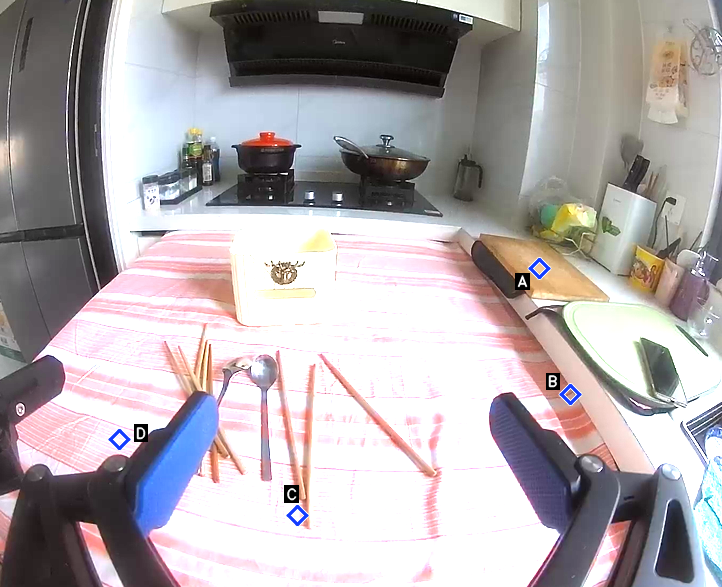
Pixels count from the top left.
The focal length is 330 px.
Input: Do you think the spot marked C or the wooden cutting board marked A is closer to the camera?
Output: spot marked C
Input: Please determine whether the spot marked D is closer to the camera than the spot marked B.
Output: Yes.
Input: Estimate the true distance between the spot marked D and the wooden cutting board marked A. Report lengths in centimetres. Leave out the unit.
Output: 79.0
